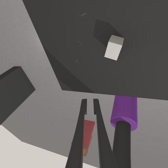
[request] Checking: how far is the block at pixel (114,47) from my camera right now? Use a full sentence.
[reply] The distance between the lens and the block at pixel (114,47) is 0.2 meters.
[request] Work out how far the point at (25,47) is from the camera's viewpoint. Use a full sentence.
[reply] The point at (25,47) appears at a camera distance of 1.3 meters.
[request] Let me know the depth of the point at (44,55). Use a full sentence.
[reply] The z-distance from the camera to the point at (44,55) is 1.3 meters.
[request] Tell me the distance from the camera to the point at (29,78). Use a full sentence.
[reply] The z-distance from the camera to the point at (29,78) is 1.7 meters.
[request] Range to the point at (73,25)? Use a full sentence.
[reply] The point at (73,25) appears at a camera distance of 0.2 meters.
